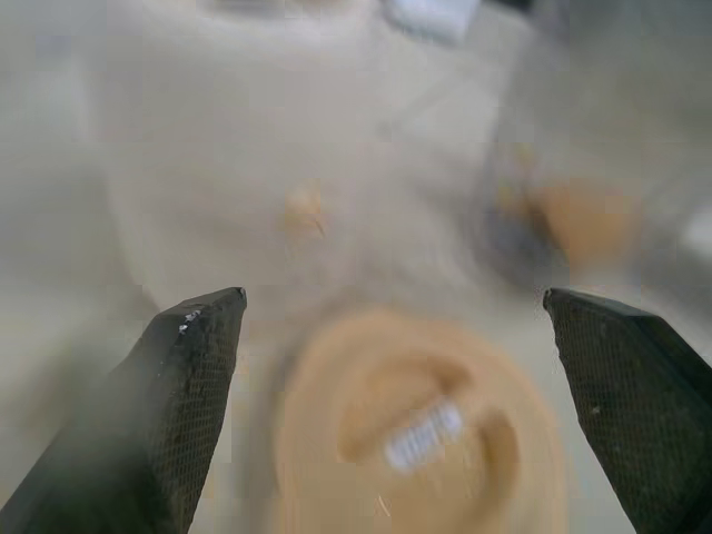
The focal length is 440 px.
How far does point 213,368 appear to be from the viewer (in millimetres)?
78

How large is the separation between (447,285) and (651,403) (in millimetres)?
201

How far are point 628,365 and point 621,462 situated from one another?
17 mm

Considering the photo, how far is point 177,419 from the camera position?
63 millimetres

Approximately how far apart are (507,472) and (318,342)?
9.8 centimetres

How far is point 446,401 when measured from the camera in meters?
0.192

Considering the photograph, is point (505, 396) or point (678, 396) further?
point (505, 396)

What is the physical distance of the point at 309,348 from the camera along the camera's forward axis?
0.202 m

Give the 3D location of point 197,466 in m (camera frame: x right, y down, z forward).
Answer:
(-0.025, 0.032, 0.069)

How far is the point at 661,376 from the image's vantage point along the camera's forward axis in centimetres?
6.4

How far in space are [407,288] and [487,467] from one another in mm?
108

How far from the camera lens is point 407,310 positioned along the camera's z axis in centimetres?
24.7

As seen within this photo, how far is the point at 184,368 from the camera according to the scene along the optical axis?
66 mm

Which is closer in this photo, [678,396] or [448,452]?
[678,396]

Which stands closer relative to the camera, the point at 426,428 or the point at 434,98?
the point at 426,428

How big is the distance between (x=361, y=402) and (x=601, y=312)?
0.129 m

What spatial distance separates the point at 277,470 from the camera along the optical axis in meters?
0.168

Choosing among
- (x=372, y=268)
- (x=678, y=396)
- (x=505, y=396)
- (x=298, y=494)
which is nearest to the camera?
(x=678, y=396)

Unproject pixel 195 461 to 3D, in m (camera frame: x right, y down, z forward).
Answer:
(-0.025, 0.031, 0.069)

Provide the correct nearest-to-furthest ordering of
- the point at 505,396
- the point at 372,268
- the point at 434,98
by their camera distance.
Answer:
1. the point at 505,396
2. the point at 372,268
3. the point at 434,98

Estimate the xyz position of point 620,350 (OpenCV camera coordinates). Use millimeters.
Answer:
(44, 14, 73)

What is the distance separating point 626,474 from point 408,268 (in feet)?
0.664

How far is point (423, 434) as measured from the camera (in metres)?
0.178
